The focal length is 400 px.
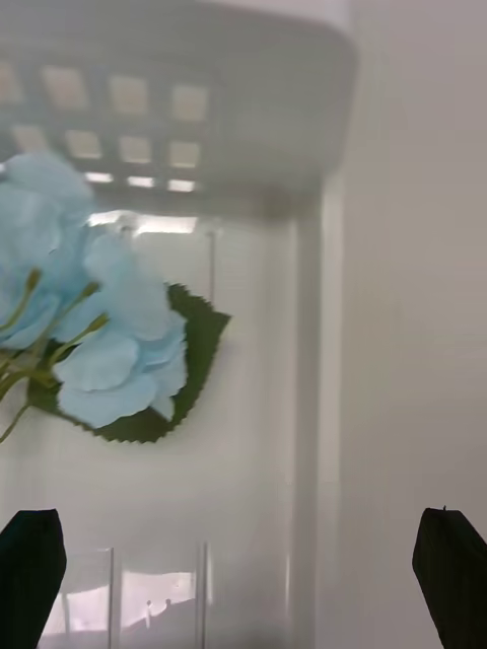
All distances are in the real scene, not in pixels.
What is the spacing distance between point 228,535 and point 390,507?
4.35 inches

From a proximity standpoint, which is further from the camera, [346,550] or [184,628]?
[346,550]

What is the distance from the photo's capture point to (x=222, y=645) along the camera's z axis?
0.230 meters

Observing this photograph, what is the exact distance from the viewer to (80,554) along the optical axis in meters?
0.218

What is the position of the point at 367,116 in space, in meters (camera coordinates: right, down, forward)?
(0.087, -0.145, 0.273)

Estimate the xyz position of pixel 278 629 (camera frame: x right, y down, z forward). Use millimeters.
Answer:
(22, 182, 235)

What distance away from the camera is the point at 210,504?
0.763ft

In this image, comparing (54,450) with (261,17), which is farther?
(54,450)

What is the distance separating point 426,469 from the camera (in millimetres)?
269

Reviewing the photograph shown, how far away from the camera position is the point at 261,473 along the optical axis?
0.239 m

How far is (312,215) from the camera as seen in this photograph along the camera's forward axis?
0.232 meters

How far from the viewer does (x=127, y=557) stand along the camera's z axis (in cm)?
22.3

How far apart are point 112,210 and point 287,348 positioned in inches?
5.23

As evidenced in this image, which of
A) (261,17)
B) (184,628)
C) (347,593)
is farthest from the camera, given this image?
(347,593)

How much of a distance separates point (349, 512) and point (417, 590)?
7.4cm

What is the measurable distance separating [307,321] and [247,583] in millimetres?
159

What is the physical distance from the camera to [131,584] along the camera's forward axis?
22.2cm

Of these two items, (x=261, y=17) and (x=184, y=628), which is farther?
(x=184, y=628)

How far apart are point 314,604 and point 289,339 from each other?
0.480 feet

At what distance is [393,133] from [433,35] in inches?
3.30

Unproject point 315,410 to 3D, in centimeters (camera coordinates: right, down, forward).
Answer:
(4.1, 4.8, 22.1)

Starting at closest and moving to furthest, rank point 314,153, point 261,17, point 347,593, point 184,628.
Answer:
point 261,17 < point 314,153 < point 184,628 < point 347,593

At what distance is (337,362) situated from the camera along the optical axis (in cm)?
22.6
